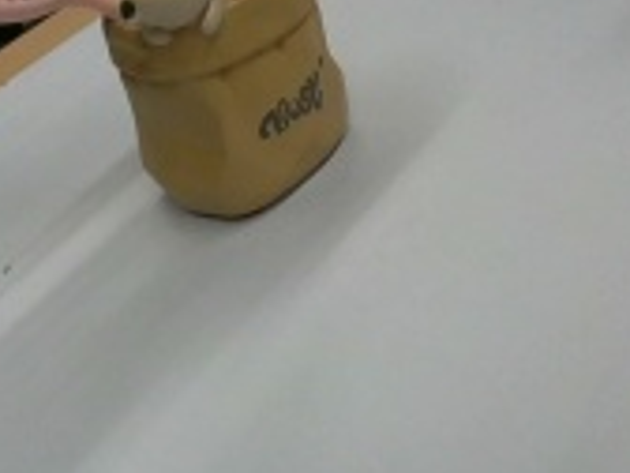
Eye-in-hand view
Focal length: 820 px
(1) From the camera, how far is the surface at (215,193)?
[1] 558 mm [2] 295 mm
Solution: 2
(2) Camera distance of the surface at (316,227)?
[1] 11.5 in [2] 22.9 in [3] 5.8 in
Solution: 1
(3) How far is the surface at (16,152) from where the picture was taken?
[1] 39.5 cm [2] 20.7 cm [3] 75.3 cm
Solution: 1
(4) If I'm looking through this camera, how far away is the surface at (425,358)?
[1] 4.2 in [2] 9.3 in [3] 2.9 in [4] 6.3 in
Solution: 2
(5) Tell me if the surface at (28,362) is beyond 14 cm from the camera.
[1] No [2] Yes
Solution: 2
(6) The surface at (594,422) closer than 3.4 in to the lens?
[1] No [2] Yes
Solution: 1
